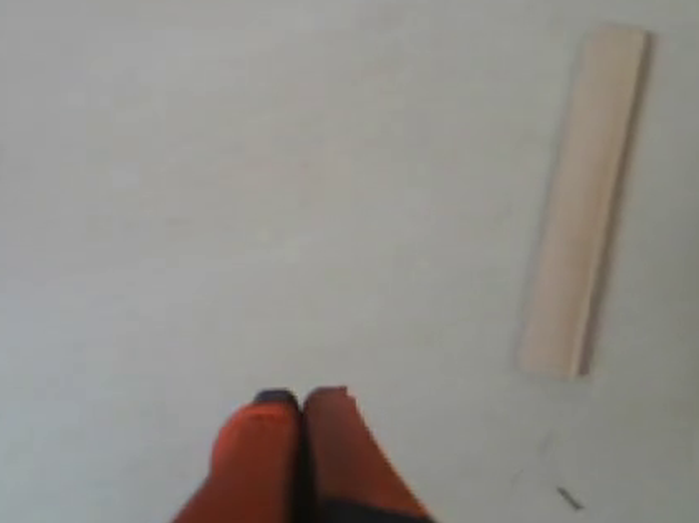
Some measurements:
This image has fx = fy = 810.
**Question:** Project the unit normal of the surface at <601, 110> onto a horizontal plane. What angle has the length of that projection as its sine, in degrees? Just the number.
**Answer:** 4

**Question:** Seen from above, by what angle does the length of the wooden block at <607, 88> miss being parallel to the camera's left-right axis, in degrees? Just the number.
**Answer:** 78

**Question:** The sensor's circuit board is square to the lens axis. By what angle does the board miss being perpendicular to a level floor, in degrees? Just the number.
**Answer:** 86

